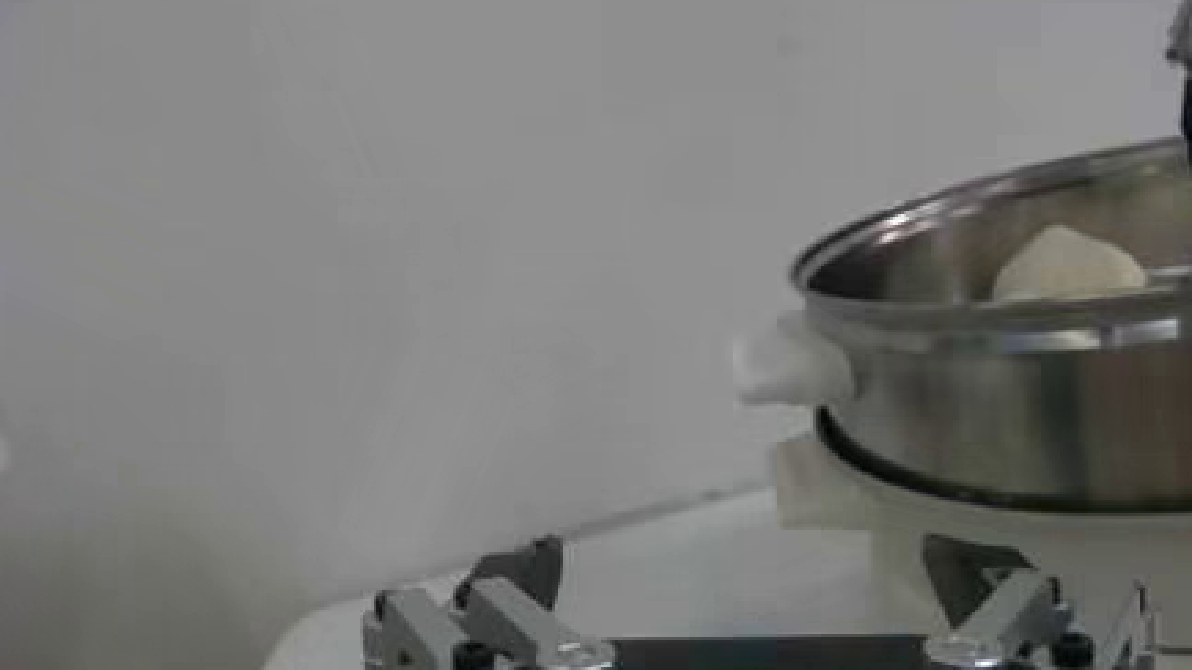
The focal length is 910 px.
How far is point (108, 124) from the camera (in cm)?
63.2
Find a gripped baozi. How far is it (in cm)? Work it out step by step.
Position in the image: (1064, 264)
Endpoints: (1006, 262), (1135, 262)
Size in the image = 1135 - 1006 = 129 px
Real size ≈ 6.1 cm
Distance from the camera = focal length × real size / size in the image = 910 × 6.1 / 129 = 43.0 cm
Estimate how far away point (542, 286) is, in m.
0.68
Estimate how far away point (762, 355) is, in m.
0.39
